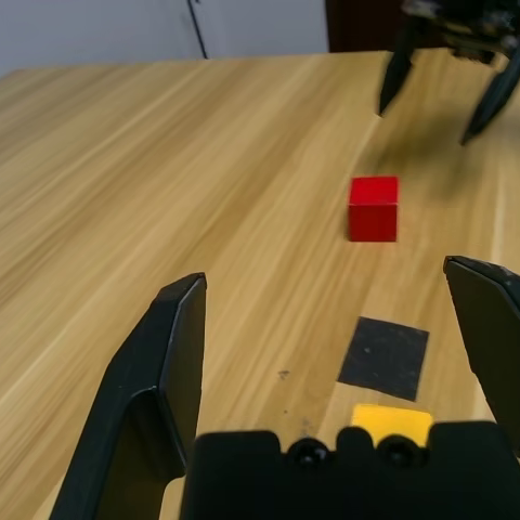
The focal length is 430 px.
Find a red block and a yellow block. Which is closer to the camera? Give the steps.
Red block: at (374, 199), depth ≈ 34.1 cm
Yellow block: at (384, 421), depth ≈ 20.7 cm
Compare the depths: 20.7 < 34.1
Answer: yellow block
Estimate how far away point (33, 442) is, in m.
0.27
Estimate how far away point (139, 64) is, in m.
0.81
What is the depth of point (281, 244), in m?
0.38
